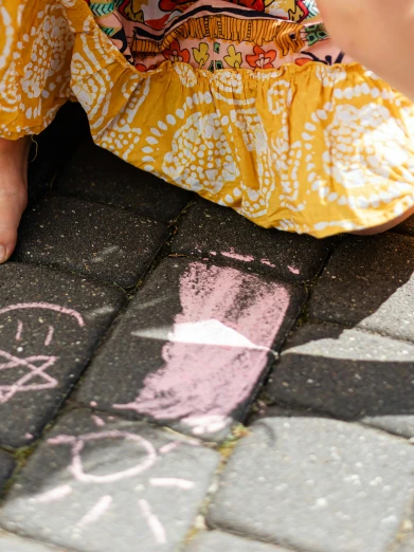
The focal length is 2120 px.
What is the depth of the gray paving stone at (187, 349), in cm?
166.2
